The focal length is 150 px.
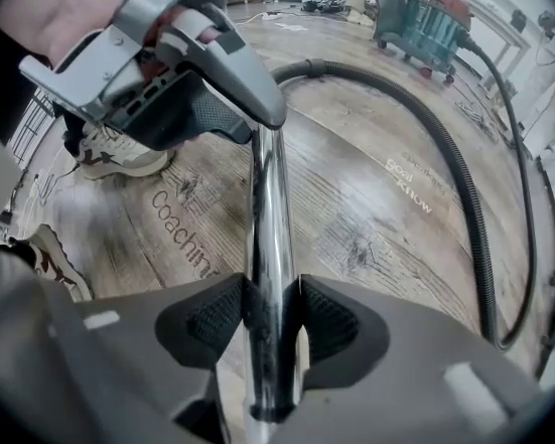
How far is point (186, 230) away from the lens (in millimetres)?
224

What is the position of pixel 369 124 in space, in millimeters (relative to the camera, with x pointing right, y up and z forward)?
(202, 206, 261)

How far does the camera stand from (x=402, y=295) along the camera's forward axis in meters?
0.187

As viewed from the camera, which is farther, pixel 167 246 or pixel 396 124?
pixel 396 124

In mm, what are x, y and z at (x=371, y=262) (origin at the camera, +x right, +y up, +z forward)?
(137, -62, 205)

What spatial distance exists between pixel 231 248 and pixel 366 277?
199 millimetres

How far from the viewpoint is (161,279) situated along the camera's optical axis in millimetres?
207

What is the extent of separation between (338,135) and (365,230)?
0.186 m

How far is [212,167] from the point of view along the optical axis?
0.248m

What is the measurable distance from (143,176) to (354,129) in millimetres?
456

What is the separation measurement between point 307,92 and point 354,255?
375 millimetres

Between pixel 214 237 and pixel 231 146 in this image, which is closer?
pixel 214 237

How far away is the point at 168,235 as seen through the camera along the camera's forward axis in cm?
22.3

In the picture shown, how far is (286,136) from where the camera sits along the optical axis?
258mm

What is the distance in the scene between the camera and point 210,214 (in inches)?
8.99

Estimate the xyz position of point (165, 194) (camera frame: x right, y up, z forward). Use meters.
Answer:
(-0.206, 0.045, 0.239)

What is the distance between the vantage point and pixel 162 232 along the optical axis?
224mm

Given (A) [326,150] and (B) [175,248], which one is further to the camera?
(A) [326,150]

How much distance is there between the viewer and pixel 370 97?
0.283 meters

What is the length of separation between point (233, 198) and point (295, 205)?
9.9 centimetres

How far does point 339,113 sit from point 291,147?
15.3cm
